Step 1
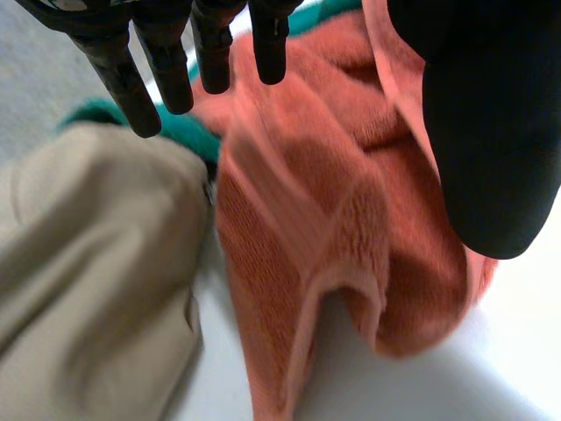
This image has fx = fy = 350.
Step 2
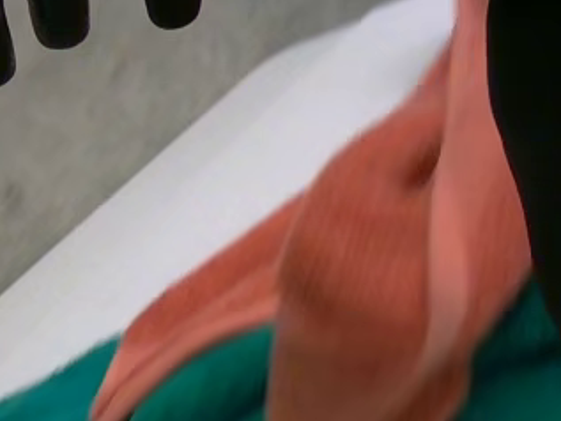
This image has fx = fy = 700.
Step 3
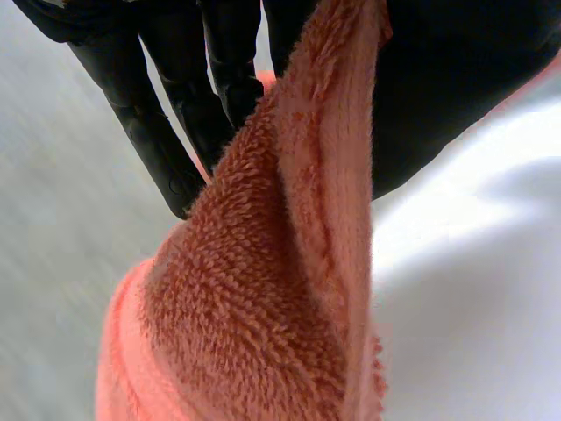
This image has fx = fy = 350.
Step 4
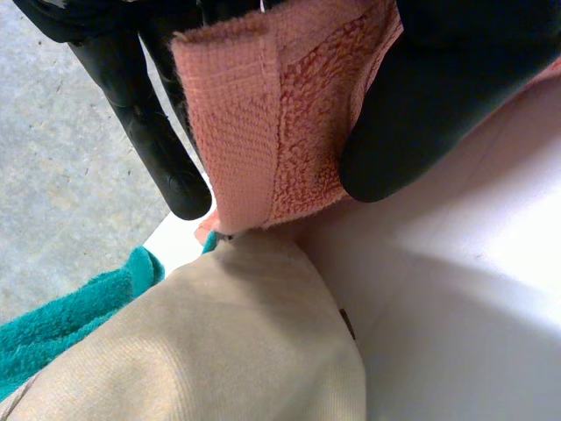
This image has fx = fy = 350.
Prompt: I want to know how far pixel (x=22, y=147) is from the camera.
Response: Approximately 52.7 centimetres.

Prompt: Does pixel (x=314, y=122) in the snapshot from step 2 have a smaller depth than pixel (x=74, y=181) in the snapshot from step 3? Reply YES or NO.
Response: NO.

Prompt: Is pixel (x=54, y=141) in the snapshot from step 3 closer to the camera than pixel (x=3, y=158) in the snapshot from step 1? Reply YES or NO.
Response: YES.

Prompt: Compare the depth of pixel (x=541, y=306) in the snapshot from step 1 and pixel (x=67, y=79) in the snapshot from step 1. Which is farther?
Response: Pixel (x=67, y=79) in the snapshot from step 1.

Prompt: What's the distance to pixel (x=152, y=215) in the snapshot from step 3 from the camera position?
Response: Approximately 56.2 centimetres.

